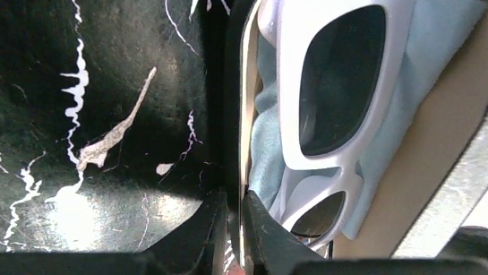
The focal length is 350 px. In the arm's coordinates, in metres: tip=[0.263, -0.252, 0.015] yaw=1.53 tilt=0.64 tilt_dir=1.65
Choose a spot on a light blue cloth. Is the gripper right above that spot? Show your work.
Light blue cloth: pixel (448, 12)
Going straight down, the gripper lands at: (233, 196)
Gap right in the image: about 0.046 m
Gap up in the image: about 0.082 m
Image right, in the arm's axes = (cos(yaw), sin(yaw)) = (cos(1.53), sin(1.53)) = (0.041, 0.999)
Image up, in the arm's axes = (-sin(yaw), cos(yaw)) = (-0.999, 0.041)
Move = gap right * image right + gap up * image up = 0.046 * (0.041, 0.999) + 0.082 * (-0.999, 0.041) = (-0.080, 0.049) m
Goal = tip + move = (0.263, -0.252) + (-0.080, 0.049) = (0.183, -0.203) m
Distance to move = sqrt((-0.080)^2 + 0.049^2) = 0.094 m
Lined up (within 0.02 m)? 0.094 >= 0.02, so no
